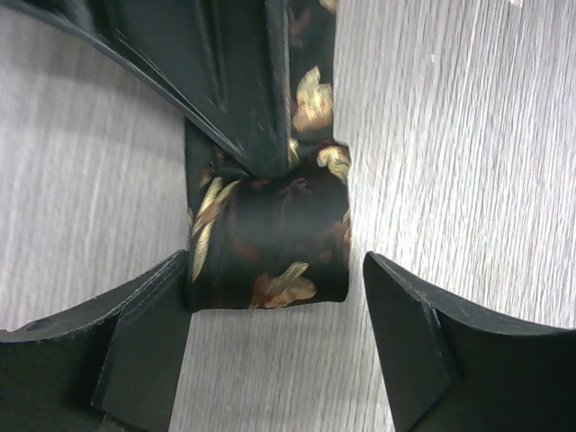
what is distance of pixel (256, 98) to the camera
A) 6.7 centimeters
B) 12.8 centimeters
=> B) 12.8 centimeters
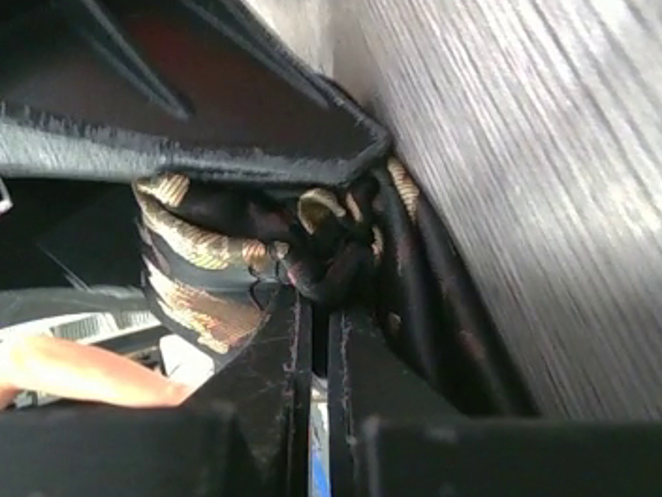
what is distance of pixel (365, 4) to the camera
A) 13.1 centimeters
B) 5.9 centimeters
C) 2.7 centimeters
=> A) 13.1 centimeters
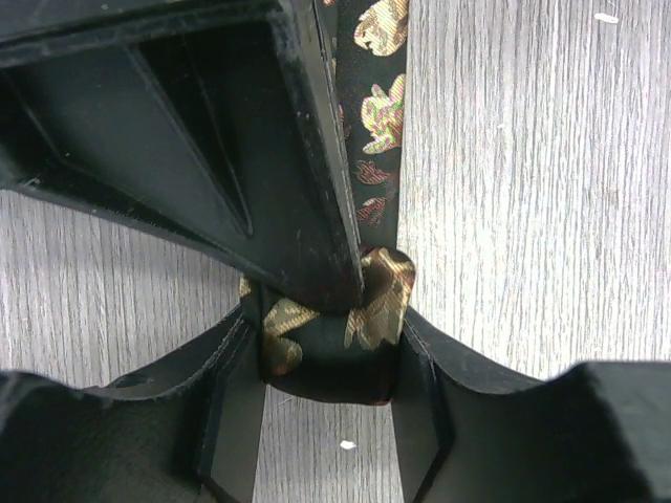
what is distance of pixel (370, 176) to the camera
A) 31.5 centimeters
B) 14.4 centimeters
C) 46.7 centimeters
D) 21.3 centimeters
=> B) 14.4 centimeters
